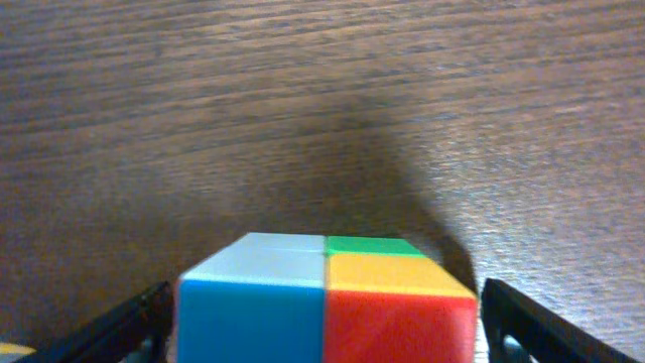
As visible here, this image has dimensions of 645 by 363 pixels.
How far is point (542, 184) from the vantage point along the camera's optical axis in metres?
0.10

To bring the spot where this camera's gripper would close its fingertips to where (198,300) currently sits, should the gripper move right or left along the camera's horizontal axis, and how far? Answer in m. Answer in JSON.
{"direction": "left", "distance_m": 0.019}

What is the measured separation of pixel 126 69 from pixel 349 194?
82 mm

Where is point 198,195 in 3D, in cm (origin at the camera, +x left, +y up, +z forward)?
(3.9, -0.5, 10.4)

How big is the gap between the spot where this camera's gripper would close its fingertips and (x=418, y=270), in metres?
0.04

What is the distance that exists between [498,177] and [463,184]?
0.01m

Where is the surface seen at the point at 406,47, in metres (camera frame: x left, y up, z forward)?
(-0.027, 0.041, 0.102)

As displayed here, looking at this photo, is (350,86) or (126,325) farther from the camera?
(350,86)

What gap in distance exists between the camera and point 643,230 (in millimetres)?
101

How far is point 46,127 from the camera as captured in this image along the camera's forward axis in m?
0.10

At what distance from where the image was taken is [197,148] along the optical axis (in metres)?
0.10

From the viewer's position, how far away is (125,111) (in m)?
0.10

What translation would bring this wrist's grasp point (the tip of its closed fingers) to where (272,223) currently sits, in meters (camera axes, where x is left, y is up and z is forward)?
(0.015, 0.021, 0.008)

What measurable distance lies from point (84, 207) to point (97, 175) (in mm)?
11

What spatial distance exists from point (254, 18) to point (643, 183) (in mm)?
132

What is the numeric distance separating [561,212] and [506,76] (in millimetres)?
46

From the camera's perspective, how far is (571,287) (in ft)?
0.33

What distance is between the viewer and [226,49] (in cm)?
10.3

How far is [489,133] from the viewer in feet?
0.33

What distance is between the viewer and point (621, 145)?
0.331 ft

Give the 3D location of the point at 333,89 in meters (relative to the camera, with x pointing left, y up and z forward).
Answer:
(-0.004, 0.029, 0.103)

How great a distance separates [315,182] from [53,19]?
9.9 centimetres

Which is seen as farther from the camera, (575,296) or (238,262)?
(575,296)
